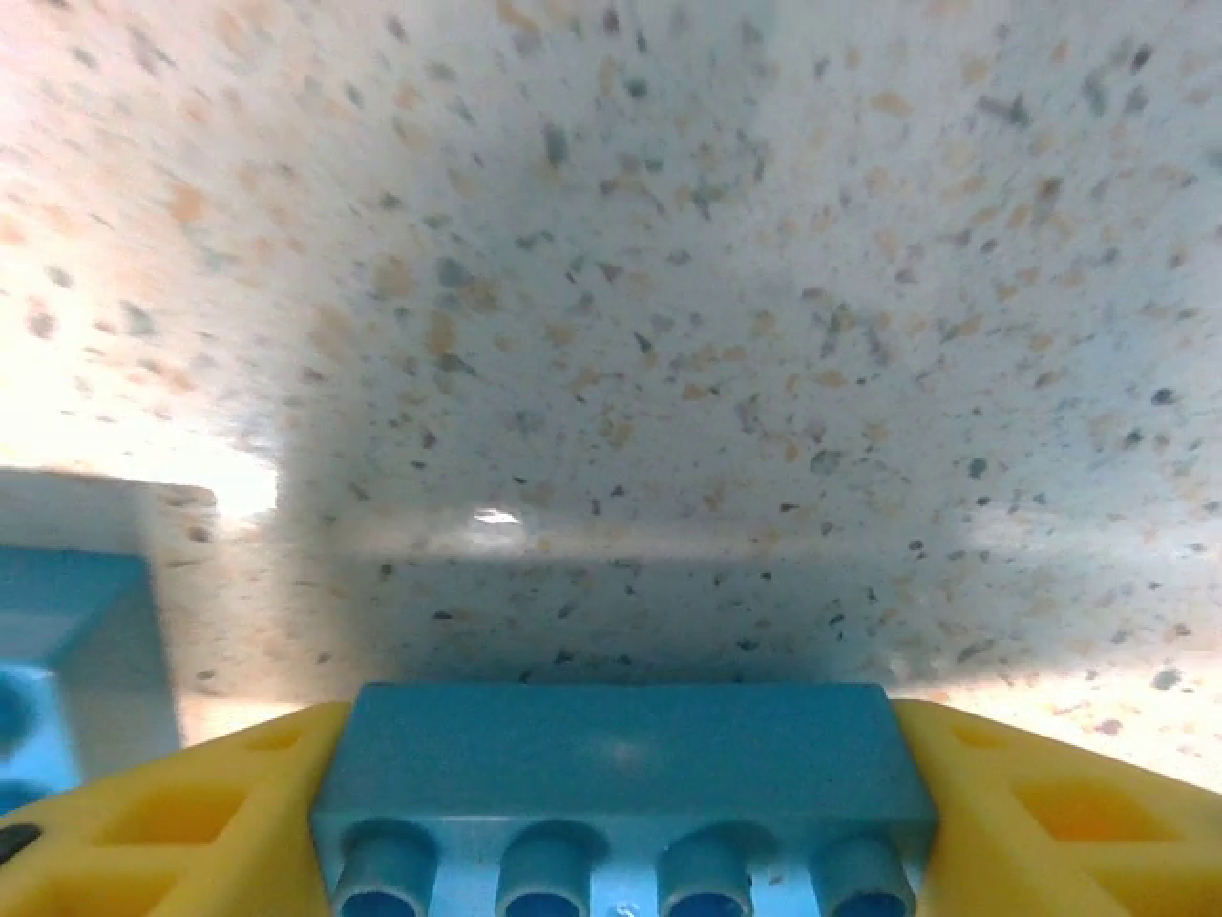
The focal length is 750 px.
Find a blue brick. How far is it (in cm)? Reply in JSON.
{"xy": [510, 801], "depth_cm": 7.5}
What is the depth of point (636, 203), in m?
0.072
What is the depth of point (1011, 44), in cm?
6.6
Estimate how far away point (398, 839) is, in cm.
7.4
